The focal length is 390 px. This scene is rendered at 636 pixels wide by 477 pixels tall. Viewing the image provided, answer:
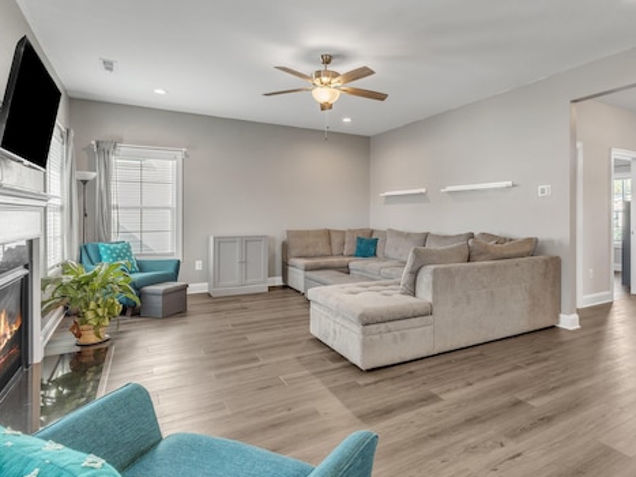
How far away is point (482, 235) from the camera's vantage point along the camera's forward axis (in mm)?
4714

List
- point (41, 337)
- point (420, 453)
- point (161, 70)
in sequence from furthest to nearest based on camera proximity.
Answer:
1. point (161, 70)
2. point (41, 337)
3. point (420, 453)

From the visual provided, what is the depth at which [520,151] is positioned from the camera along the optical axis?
4.31 meters

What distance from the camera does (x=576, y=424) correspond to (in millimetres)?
2090

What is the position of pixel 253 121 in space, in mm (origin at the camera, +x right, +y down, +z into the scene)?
(-1007, -1922, 6437)

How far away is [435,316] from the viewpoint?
318cm

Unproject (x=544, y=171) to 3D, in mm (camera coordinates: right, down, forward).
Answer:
(2544, -756, 4022)

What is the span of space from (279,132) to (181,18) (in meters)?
3.53

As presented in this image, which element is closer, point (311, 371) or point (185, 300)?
point (311, 371)

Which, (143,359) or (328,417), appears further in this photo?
(143,359)

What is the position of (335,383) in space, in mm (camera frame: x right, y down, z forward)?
(146, 1027, 2812)

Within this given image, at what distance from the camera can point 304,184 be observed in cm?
688

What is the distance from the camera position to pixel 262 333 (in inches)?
160

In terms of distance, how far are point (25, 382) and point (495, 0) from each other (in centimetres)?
434

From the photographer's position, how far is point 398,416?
2315 mm

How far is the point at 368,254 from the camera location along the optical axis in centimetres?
646

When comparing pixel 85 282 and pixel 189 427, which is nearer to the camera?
pixel 189 427

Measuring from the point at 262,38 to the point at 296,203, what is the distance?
3.62 meters

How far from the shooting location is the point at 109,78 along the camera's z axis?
4.60m

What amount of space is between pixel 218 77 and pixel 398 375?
3620 millimetres

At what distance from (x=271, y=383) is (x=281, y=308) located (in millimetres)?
2209

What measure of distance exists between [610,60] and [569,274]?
2.16 meters

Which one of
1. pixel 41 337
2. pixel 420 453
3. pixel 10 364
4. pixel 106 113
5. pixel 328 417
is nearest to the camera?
pixel 420 453
